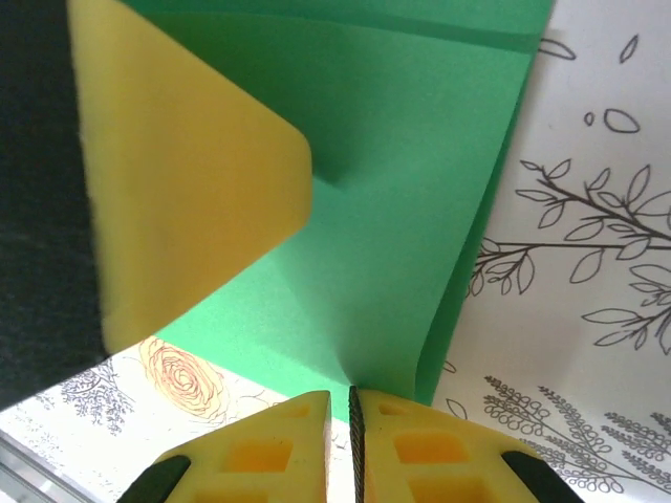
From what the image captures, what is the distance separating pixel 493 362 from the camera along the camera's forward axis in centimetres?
8.4

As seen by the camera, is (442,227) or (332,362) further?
(332,362)

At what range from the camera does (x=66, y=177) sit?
0.116ft

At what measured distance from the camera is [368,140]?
0.07m

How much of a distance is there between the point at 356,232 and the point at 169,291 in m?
0.05

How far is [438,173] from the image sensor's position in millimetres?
73

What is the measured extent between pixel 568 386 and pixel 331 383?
2.08 inches

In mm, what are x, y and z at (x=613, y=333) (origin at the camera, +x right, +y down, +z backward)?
(49, 15, -72)

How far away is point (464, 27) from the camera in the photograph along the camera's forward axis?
0.06 meters

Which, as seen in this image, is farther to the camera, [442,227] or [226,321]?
[226,321]

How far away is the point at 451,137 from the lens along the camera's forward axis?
7.0cm

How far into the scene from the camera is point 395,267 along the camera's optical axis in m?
0.08

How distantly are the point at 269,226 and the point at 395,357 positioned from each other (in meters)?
0.05

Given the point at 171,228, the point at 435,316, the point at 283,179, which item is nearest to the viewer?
the point at 171,228

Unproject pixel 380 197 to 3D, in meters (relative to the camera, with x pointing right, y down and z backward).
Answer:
(0.008, -0.010, -0.078)

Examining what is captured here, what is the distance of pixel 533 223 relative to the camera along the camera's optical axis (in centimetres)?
7.1

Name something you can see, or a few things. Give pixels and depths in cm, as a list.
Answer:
- paper [397, 211]: 7.8 cm

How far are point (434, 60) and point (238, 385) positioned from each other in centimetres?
10.1
